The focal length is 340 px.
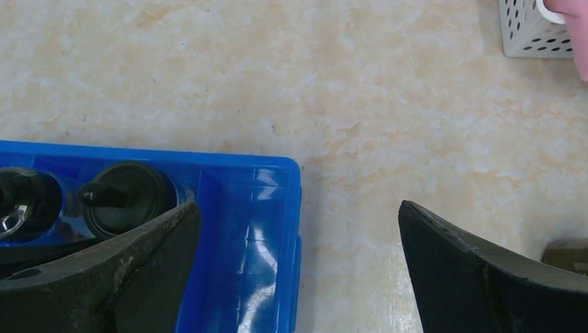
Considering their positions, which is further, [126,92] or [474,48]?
[126,92]

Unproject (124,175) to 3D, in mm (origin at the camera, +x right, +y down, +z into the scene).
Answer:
(-125, 6, 258)

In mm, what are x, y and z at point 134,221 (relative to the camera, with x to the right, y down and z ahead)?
(-114, 39, 249)

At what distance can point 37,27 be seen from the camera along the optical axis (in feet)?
1.462

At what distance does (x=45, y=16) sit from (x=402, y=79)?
0.460 m

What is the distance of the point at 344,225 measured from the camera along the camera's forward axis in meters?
0.348

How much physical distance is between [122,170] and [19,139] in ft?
0.801

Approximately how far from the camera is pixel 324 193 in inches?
14.07

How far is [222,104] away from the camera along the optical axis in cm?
39.3

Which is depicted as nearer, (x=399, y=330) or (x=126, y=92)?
(x=399, y=330)

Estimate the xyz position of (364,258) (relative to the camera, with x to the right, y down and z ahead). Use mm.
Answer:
(71, 91, 338)

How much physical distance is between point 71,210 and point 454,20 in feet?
1.446

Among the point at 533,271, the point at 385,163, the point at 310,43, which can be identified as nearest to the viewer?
the point at 533,271

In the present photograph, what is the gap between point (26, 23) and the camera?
0.448 m

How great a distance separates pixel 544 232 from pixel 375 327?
19.3 cm

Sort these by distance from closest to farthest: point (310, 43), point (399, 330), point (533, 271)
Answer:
point (533, 271)
point (399, 330)
point (310, 43)

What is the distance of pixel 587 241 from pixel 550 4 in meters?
0.211

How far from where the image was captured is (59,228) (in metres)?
0.285

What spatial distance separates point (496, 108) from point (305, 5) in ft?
0.829

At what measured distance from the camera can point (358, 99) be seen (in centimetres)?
37.9

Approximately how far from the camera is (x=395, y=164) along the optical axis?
0.357 metres

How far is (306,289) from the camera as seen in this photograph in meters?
0.337
